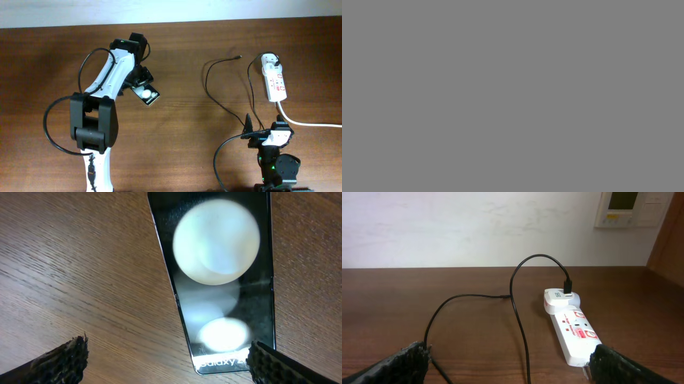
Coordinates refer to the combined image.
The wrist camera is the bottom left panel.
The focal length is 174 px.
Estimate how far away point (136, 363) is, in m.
0.178
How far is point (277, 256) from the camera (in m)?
0.121
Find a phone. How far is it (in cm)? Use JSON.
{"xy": [224, 272], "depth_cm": 12.4}
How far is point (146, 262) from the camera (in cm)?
13.6
